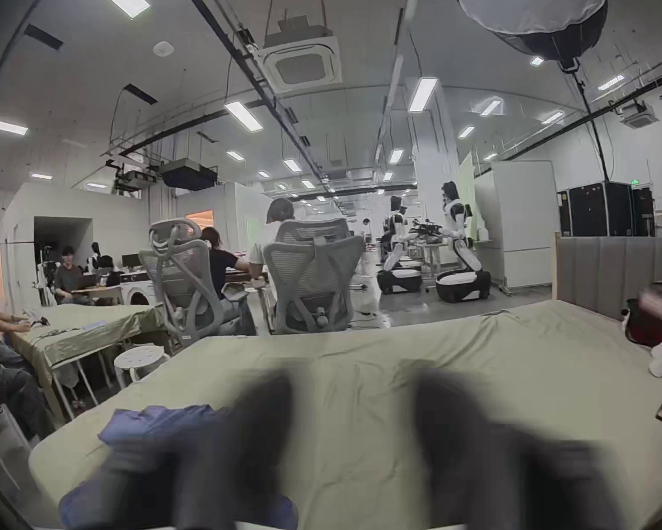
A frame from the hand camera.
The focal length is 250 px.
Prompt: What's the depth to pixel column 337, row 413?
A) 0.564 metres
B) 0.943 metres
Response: A

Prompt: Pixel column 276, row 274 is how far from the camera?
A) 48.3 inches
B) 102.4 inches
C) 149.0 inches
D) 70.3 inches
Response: A

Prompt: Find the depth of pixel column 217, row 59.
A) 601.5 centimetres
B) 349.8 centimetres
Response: B

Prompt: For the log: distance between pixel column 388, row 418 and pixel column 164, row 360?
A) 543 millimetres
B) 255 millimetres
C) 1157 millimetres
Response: C

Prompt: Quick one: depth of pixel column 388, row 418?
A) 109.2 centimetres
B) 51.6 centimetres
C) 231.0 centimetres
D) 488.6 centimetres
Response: B

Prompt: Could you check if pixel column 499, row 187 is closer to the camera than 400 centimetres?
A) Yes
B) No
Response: A

